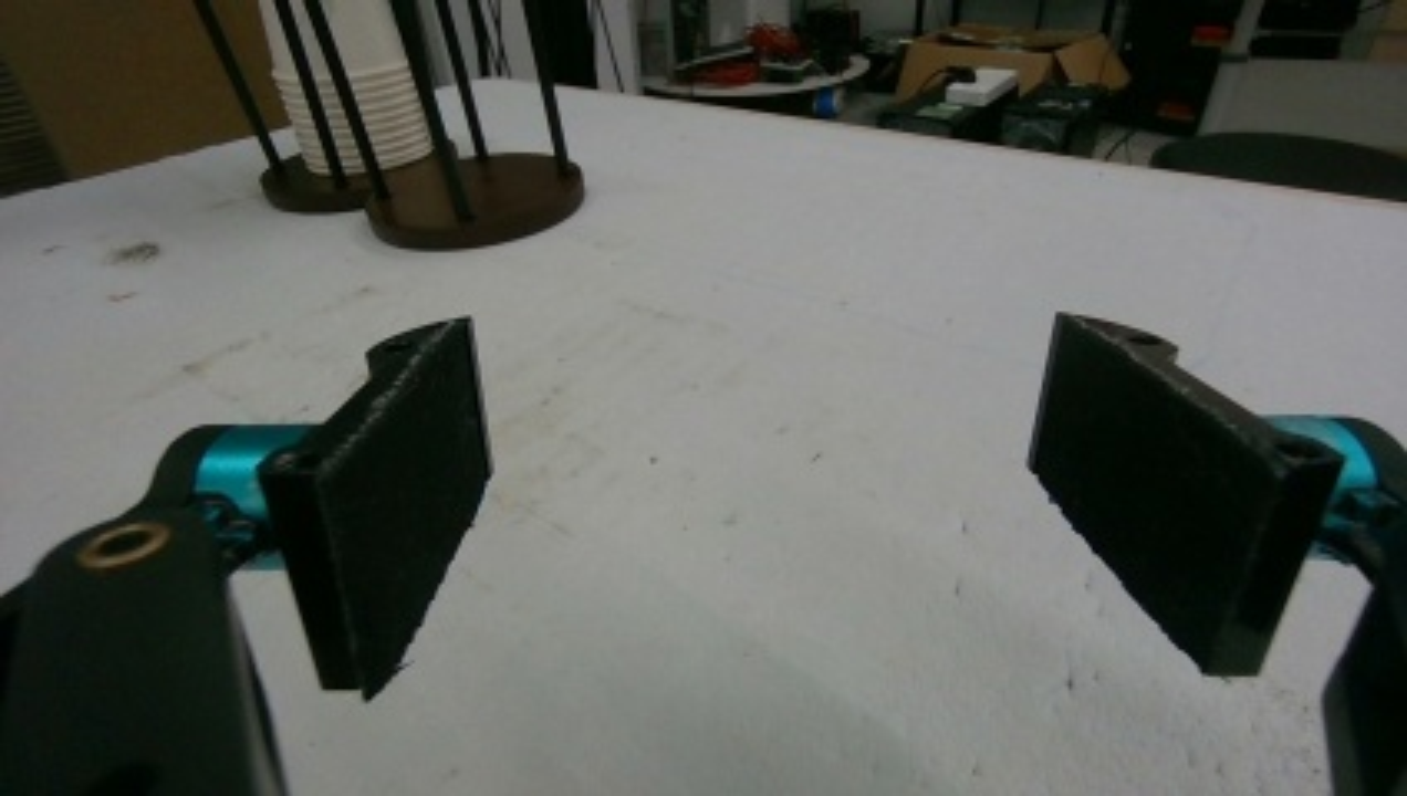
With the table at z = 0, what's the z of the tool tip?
The tips are 2.3 in up.

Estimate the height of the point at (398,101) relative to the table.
It's 1.7 in up.

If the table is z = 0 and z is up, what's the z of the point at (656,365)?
It's 0.0 in up.

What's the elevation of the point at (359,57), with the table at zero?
It's 2.6 in up.

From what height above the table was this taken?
It's 5.1 in up.

